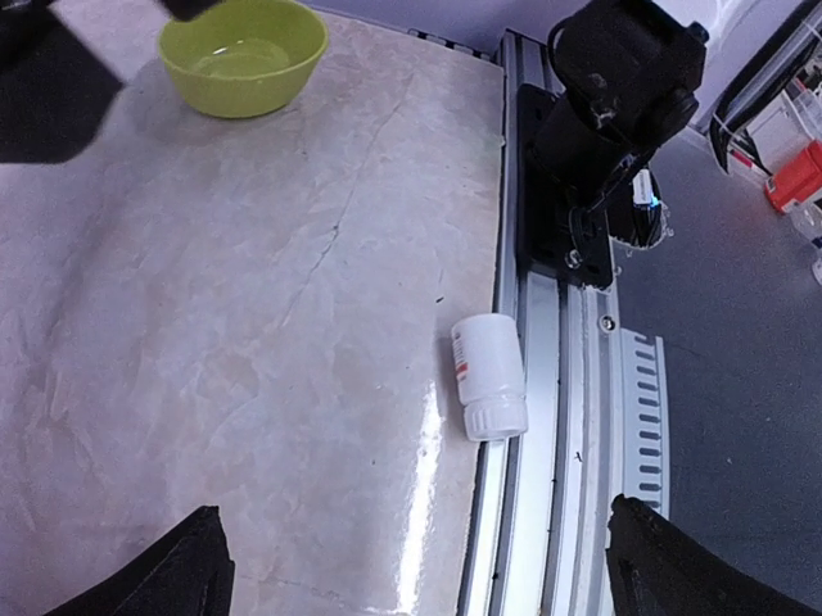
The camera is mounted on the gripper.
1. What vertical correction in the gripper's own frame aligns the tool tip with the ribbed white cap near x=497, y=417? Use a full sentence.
For the arm to point straight at the ribbed white cap near x=497, y=417, its up/down shift in gripper coordinates is 47 millimeters down.
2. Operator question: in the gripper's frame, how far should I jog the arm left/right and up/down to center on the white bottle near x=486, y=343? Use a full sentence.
Aligning the claw with the white bottle near x=486, y=343 in the tool frame takes 35 millimeters right and 23 millimeters down.
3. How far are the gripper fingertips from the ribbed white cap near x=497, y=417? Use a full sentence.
The ribbed white cap near x=497, y=417 lies roughly 114 millimeters from the fingertips.
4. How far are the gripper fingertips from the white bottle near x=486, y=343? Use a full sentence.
The white bottle near x=486, y=343 lies roughly 131 millimeters from the fingertips.
